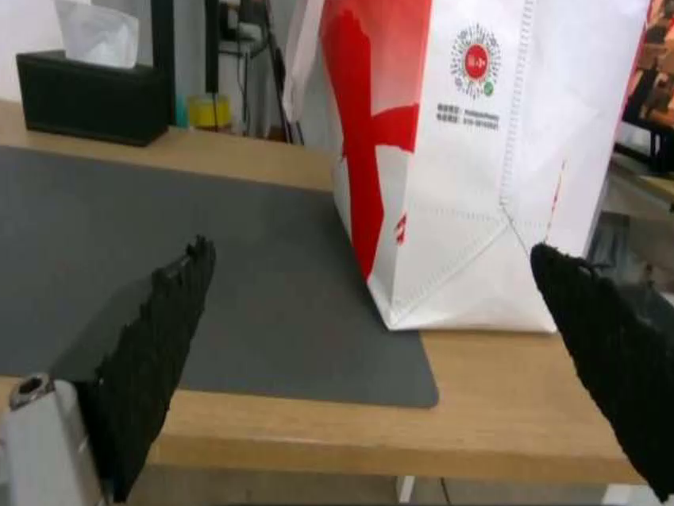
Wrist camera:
Prompt: How far does the black tissue box located at (88, 99) lie from the point of view of this shot in millimetres? Format: JSON
Response: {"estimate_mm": 658}

Prompt: Tell me the distance between the camera and the point at (506, 417). Answer in millimetres. Format: JSON
Response: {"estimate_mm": 321}

Prompt: Say which is more distant from the camera: the point at (90, 392) or the point at (33, 157). Format: JSON
Response: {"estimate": "point at (33, 157)"}

Prompt: How much more distant from the viewpoint is the point at (293, 179) than the point at (406, 240) in millimetres? Format: JSON
Response: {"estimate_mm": 326}

Prompt: distance from the point at (90, 392) to the black tissue box located at (88, 99) in millimetres? Format: JSON
Response: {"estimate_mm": 730}

